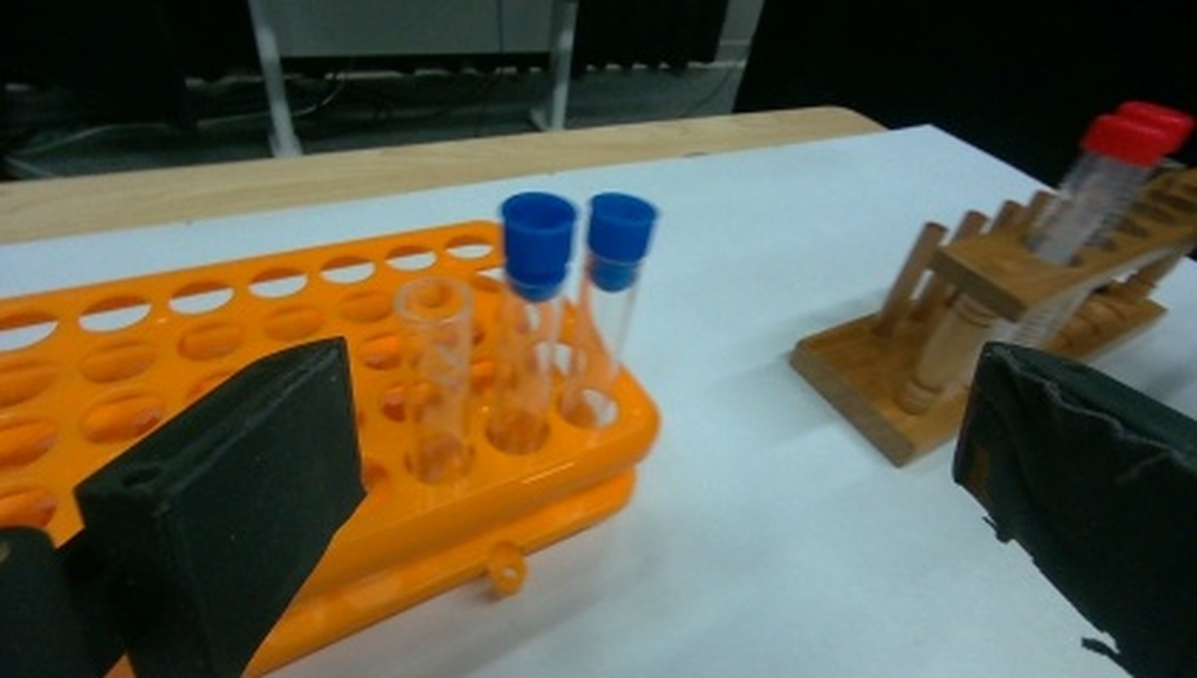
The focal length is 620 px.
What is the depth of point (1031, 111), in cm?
91.0
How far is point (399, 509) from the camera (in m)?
0.149
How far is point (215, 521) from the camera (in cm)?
5.9
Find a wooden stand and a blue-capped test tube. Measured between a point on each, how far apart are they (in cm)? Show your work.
Wooden stand: at (887, 363), depth ≈ 27.4 cm
Blue-capped test tube: at (622, 213), depth ≈ 14.3 cm
Gap across the image ≈ 13.0 cm
Depth gap = 27.4 − 14.3 = 13.1 cm
Distance = √(gap across the image² + depth gap²) = √(13.0² + 13.1²) = 18.5 cm
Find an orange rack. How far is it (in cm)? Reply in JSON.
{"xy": [122, 346], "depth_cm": 17.5}
